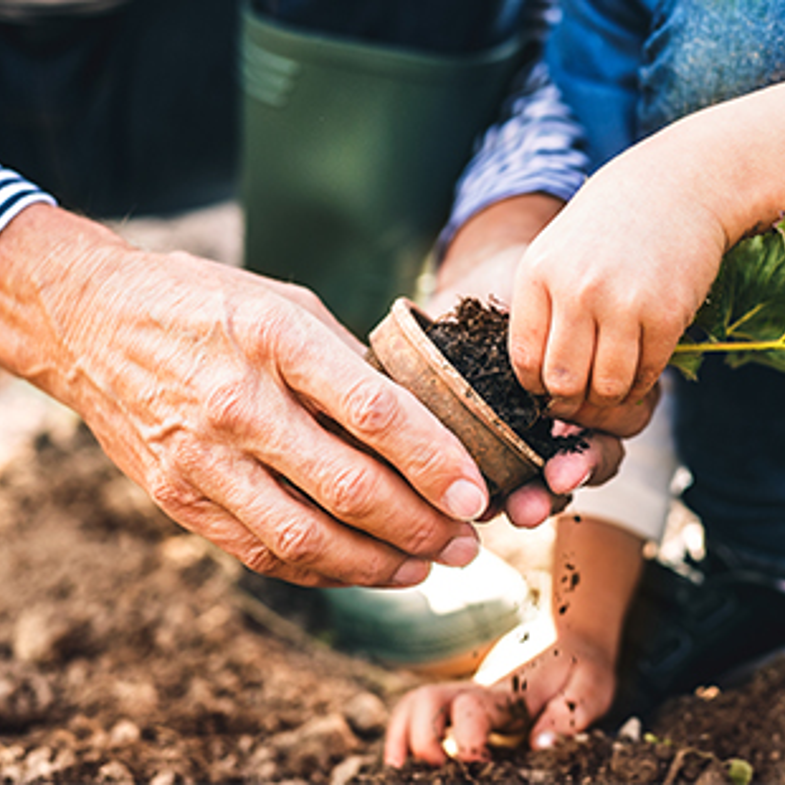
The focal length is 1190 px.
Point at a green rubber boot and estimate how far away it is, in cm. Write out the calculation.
Location: (368, 251)
Opposite edges: (338, 39), (434, 672)
Apparent size = sqrt((434 - 338)^2 + (672 - 39)^2) = 640 px
Actual size: about 39.3 cm
Depth = focal length * actual size / apparent size = 1190 * 39.3 / 640 = 73.1 cm
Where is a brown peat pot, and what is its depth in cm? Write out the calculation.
Location: (452, 398)
Opposite edges: (383, 320), (525, 482)
Apparent size = sqrt((525 - 383)^2 + (482 - 320)^2) = 215 px
Actual size: about 7.7 cm
Depth = focal length * actual size / apparent size = 1190 * 7.7 / 215 = 42.6 cm
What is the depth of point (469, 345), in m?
0.446
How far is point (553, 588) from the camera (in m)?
0.500
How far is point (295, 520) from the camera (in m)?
0.434
